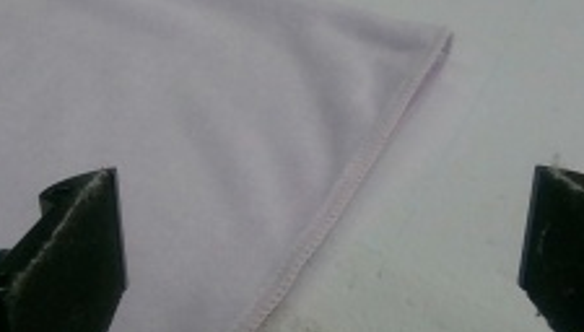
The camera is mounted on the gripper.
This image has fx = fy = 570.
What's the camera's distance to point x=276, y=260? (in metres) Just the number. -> 0.184
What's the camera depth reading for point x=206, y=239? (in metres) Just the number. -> 0.190
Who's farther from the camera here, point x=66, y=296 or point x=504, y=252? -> point x=504, y=252
